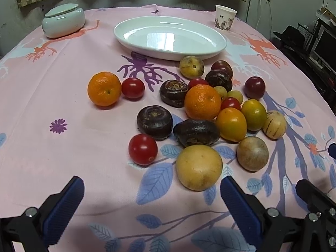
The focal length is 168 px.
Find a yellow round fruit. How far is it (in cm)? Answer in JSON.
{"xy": [198, 167], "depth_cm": 14.0}
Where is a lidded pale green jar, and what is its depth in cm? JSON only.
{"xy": [63, 19], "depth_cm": 34.4}
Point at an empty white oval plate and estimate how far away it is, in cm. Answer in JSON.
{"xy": [169, 37], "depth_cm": 36.1}
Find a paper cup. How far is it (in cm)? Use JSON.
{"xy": [225, 17], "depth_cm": 39.7}
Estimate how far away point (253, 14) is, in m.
0.875
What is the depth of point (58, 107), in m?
0.216
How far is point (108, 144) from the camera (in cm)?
18.4
